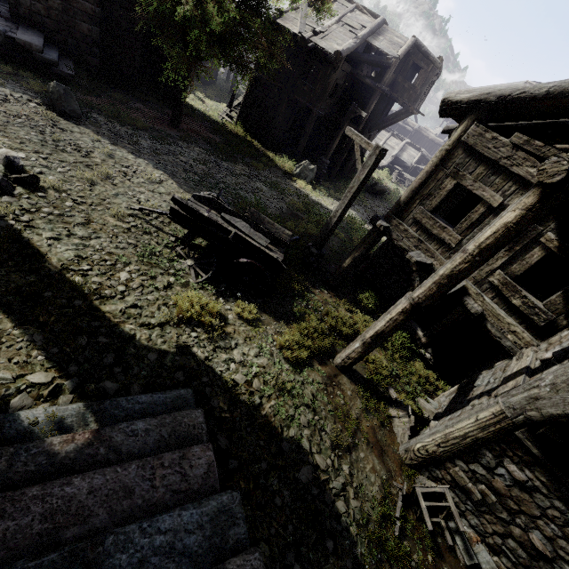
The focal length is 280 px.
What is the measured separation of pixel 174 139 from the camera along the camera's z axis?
44.8 ft

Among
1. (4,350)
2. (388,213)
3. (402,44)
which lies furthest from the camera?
(402,44)

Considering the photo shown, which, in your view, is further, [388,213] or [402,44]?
[402,44]

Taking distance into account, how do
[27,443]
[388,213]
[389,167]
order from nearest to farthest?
[27,443] < [388,213] < [389,167]

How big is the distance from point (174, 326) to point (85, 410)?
200 cm

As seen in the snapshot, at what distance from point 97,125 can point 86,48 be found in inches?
298

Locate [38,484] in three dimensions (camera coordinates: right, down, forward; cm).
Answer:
(-225, 184, 261)

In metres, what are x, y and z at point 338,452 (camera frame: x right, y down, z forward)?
(0.97, 3.04, 5.16)

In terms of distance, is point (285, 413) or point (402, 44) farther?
point (402, 44)

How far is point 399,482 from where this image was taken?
5.34 m

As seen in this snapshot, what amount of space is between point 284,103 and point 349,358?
18.5 m

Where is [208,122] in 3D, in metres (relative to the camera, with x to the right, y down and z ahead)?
(-5.09, -10.87, 19.06)

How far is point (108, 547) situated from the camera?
2.29 m

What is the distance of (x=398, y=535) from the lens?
14.8 ft

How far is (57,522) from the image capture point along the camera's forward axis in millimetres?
2482

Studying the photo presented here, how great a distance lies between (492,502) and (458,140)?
729cm

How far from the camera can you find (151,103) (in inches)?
656

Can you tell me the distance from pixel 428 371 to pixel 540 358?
4.29 meters

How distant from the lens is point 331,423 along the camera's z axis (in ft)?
18.2

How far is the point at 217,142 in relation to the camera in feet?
52.7

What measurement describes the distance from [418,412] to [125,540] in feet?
20.9

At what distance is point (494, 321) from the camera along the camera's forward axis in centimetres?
660

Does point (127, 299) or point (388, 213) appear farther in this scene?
point (388, 213)
